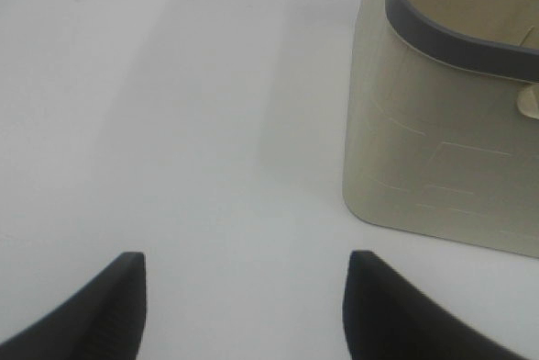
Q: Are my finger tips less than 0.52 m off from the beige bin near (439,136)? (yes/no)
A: yes
